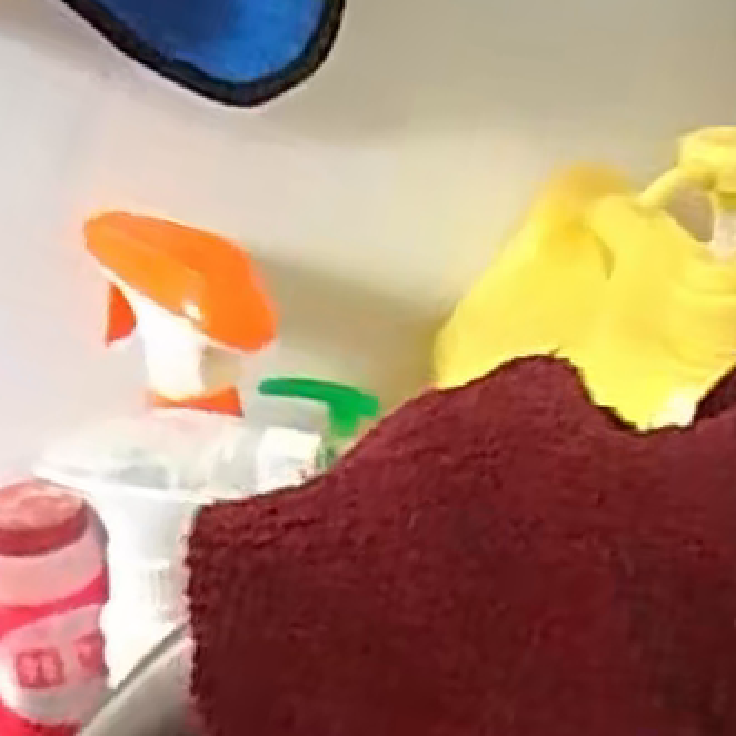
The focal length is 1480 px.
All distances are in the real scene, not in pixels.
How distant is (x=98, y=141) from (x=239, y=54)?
14.0 cm

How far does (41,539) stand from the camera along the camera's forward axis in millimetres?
576

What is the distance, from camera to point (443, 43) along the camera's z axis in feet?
2.401

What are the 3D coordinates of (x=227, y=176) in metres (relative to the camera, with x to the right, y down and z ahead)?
(-0.056, -0.076, 0.584)

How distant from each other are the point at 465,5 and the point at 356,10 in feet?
0.198

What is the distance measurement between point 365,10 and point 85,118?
0.199 metres

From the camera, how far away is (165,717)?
17.9 centimetres

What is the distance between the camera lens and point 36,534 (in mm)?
577

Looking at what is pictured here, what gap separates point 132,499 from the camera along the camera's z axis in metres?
0.462

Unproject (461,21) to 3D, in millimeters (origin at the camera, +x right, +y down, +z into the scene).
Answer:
(46, -170, 718)

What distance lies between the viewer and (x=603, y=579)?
132 millimetres

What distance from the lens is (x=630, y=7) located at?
672 mm

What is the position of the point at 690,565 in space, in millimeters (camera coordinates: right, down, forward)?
(27, 17, 131)

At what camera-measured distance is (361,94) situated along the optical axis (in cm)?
78.6

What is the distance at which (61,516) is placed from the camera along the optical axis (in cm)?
58.0
